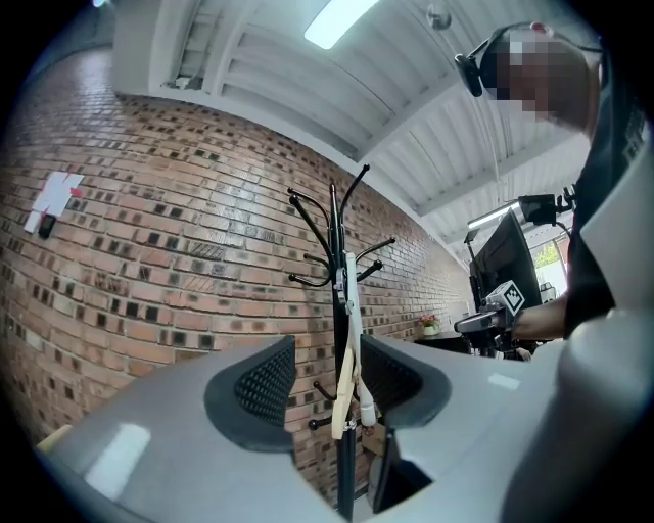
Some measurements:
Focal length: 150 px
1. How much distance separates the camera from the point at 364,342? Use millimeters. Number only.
104
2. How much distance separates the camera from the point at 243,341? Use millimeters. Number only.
451
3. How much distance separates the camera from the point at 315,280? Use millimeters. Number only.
704
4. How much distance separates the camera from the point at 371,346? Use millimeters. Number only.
97
